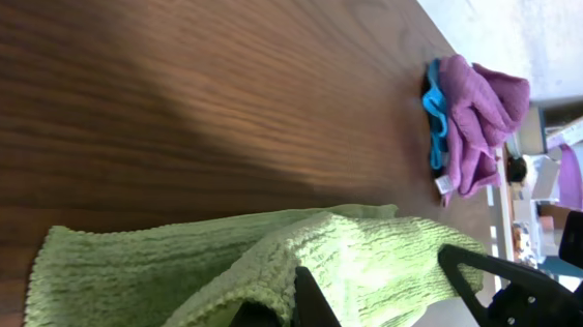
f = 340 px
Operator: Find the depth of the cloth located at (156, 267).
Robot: Roughly 13.6 cm.
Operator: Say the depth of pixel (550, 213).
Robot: Maybe 158.9 cm.
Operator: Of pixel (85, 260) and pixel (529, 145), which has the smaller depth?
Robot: Pixel (85, 260) is closer.
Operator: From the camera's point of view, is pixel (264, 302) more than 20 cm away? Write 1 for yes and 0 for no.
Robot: 0
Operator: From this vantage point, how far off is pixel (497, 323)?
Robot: Looks like 24.7 cm.
